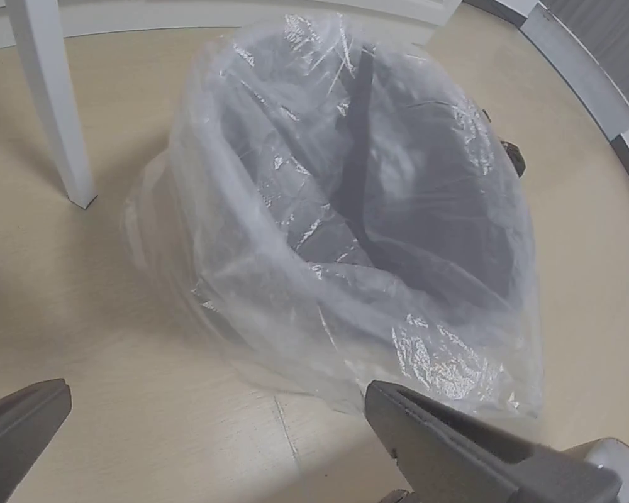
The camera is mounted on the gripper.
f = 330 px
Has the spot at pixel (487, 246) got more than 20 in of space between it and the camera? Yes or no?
no
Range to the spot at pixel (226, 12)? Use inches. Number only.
20.3
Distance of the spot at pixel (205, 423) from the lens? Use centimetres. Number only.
29.0
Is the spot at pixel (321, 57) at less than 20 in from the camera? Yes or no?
yes
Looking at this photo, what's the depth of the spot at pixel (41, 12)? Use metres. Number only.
0.117
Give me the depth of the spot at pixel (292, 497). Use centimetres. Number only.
29.8
